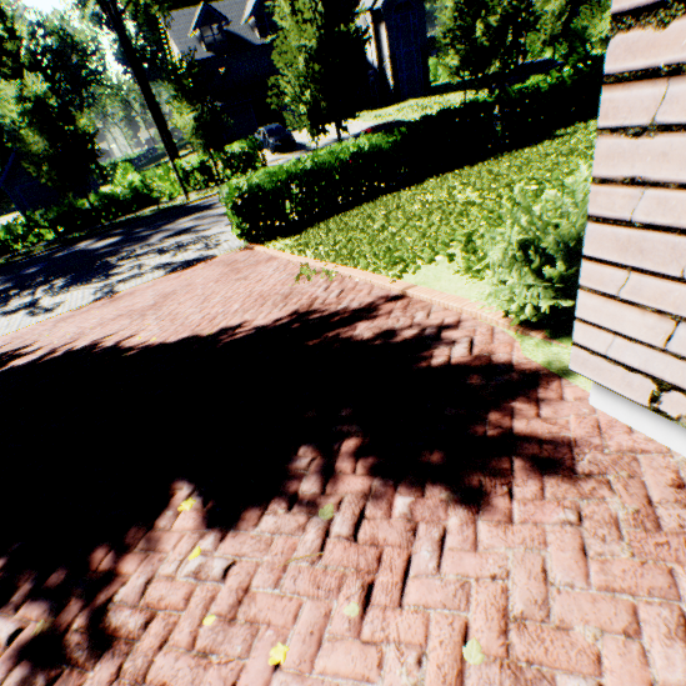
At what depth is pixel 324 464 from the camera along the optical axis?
284 cm

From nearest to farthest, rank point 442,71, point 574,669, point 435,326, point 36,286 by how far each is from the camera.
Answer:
point 574,669 < point 435,326 < point 36,286 < point 442,71

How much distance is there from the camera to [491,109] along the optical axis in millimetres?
14095

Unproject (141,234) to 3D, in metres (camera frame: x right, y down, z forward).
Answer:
(-9.27, -4.94, 18.41)

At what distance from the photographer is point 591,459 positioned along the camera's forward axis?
2.37 meters

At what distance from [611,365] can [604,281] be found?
19.7 inches

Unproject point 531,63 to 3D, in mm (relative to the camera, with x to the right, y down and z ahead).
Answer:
(7541, -11172, 16976)

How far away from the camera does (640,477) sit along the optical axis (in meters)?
2.20

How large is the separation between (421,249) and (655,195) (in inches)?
179

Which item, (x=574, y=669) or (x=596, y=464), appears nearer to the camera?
(x=574, y=669)

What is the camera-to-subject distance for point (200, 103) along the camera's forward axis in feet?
69.7

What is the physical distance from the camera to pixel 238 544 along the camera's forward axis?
2.42 meters

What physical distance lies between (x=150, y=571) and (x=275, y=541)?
2.69 feet

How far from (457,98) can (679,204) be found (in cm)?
3984

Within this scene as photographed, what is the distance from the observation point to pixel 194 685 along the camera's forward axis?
179cm

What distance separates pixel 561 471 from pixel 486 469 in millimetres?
410

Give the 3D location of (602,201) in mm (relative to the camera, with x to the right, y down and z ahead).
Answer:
(1251, -674, 2013)

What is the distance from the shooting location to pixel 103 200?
24.0m

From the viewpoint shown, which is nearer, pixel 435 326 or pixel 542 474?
pixel 542 474

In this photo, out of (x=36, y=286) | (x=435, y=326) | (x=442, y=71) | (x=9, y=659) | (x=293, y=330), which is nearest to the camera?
(x=9, y=659)

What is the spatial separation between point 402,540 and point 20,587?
2.56 m

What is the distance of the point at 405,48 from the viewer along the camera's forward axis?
40.8 metres
